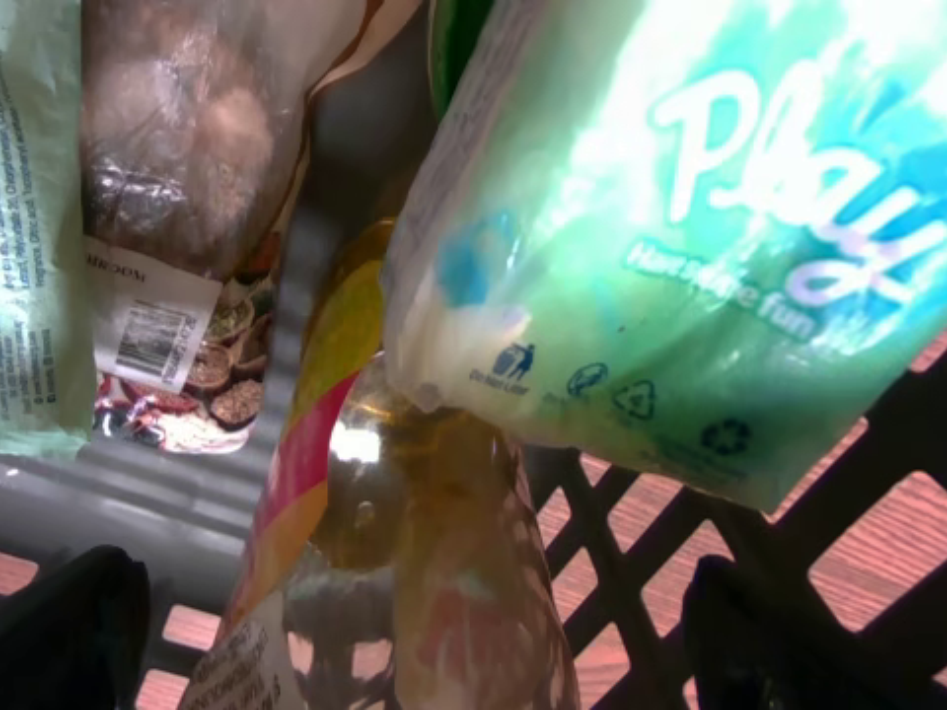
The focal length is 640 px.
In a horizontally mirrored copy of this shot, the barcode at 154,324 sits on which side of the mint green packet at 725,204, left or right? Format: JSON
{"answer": "right"}
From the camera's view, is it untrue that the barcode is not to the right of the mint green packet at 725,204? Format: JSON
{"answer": "no"}
